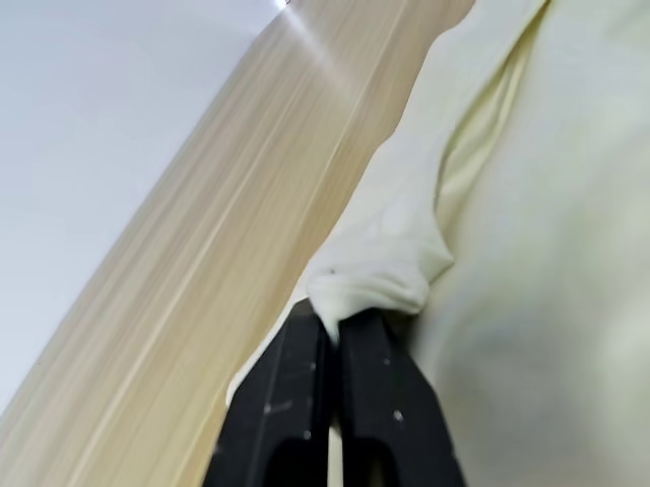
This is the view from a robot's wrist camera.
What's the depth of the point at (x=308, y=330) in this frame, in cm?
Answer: Roughly 6.6 centimetres.
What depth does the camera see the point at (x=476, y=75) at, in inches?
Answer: Roughly 5.7 inches.
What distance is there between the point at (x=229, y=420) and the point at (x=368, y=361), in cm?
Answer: Roughly 2.8 centimetres.
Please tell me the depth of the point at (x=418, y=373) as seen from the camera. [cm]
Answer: Roughly 6.0 centimetres.
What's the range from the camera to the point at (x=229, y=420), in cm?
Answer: Roughly 5.6 centimetres.
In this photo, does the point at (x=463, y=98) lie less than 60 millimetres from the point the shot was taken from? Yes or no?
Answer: No.
